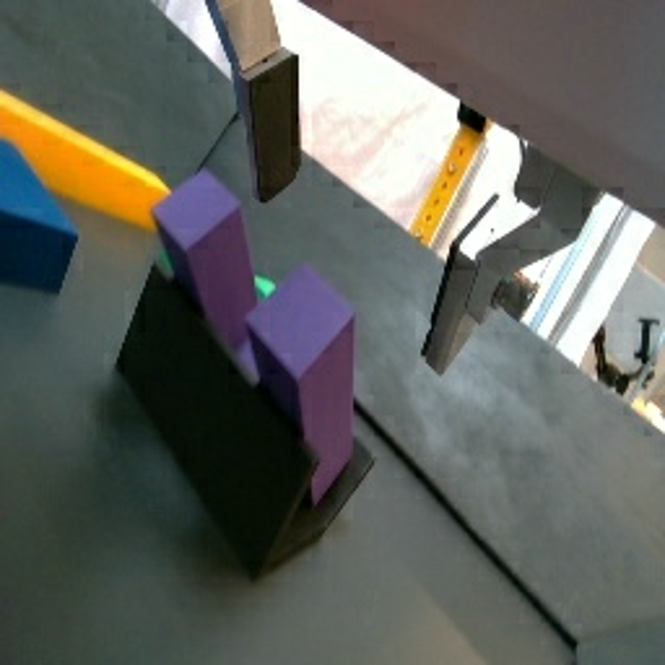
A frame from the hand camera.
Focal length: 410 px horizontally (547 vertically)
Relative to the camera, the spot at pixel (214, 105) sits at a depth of 0.617 meters.
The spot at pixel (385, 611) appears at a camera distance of 0.205 meters.
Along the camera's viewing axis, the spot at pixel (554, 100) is 0.062 meters out.
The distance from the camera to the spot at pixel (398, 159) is 0.662 meters.
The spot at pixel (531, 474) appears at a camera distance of 0.368 meters.
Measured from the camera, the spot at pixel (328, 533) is 0.225 meters away.
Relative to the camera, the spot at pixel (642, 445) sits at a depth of 0.385 meters.
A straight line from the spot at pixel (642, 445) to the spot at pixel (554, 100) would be 0.433 meters long.
